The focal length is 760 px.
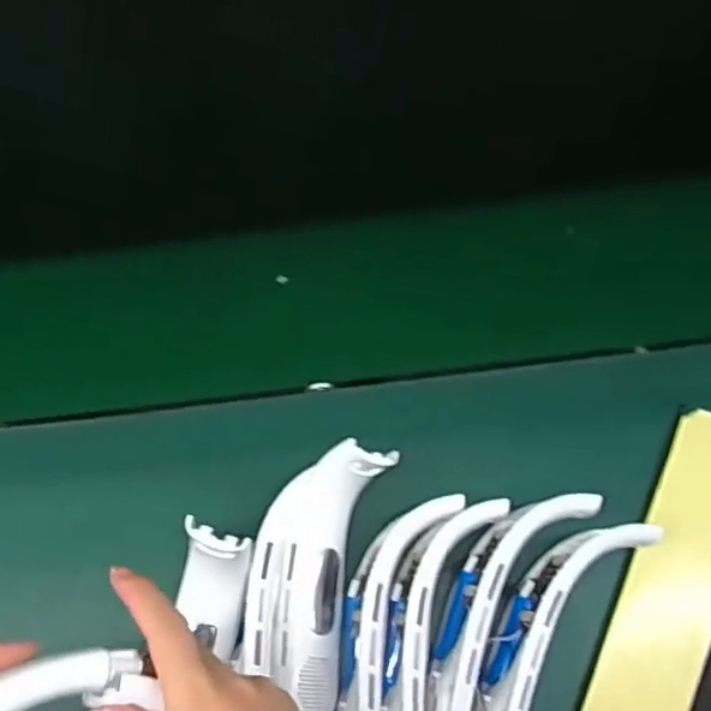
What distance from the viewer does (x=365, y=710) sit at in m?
0.460

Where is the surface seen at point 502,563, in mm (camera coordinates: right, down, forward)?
(99, 145, 504)

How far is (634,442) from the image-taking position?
0.604m

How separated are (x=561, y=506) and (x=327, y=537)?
162mm

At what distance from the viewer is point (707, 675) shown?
1.732 feet

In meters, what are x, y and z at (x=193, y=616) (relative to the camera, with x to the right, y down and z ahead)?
(-0.111, 0.183, 0.491)

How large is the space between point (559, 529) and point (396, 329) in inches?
8.02

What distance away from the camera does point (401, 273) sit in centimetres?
64.5

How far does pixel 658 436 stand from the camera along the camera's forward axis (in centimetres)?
59.8

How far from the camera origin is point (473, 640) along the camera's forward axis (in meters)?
0.482

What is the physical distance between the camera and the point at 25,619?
1.778ft

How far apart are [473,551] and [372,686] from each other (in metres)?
0.122

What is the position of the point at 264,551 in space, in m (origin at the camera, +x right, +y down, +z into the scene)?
(-0.061, 0.136, 0.494)

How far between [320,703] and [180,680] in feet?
0.733

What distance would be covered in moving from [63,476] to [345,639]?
25.3cm

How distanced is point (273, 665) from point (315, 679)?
0.103ft

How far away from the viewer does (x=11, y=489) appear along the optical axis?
1.825ft

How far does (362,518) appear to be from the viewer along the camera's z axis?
23.48 inches
